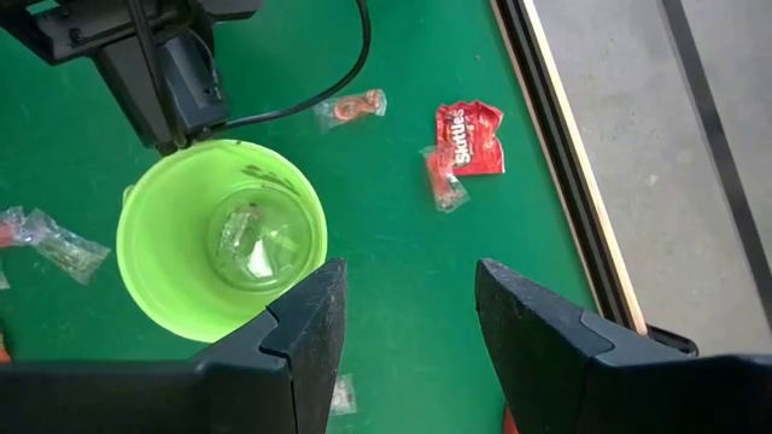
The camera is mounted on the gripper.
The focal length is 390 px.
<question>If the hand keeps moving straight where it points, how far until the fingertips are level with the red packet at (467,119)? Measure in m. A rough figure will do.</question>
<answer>Roughly 0.32 meters.</answer>
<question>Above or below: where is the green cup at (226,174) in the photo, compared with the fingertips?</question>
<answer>The green cup at (226,174) appears above the fingertips in the photo.</answer>
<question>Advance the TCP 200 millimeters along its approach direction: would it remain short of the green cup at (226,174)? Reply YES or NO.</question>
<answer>YES.</answer>
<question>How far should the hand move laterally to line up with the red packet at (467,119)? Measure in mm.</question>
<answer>It comes to 77 millimeters to the right.</answer>
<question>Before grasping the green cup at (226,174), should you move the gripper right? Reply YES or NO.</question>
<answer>NO.</answer>
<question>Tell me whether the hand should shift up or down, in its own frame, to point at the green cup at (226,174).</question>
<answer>Move the gripper down.</answer>
